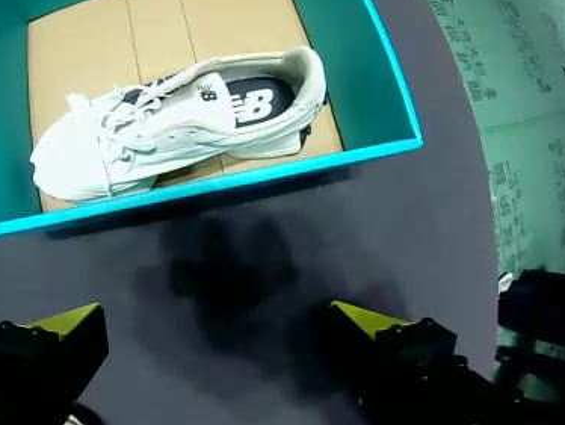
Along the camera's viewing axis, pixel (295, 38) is thirty-five centimetres out.
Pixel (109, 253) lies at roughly thirty-one centimetres from the camera.
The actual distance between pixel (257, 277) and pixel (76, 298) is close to twenty-one centimetres.
